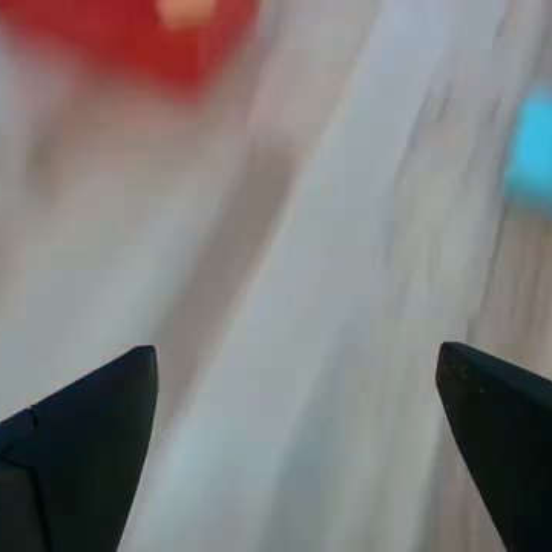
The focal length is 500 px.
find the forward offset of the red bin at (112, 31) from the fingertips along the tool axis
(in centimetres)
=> 17.7
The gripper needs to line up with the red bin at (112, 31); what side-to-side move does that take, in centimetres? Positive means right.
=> -8.0
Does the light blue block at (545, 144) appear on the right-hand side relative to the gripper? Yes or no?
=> Yes.
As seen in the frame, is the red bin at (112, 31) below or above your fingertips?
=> Above.
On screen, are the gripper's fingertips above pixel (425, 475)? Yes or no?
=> Yes.
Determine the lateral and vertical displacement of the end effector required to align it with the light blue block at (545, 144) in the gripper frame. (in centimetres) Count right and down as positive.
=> 12.9, -3.6
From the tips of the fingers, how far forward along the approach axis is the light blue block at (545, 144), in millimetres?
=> 148
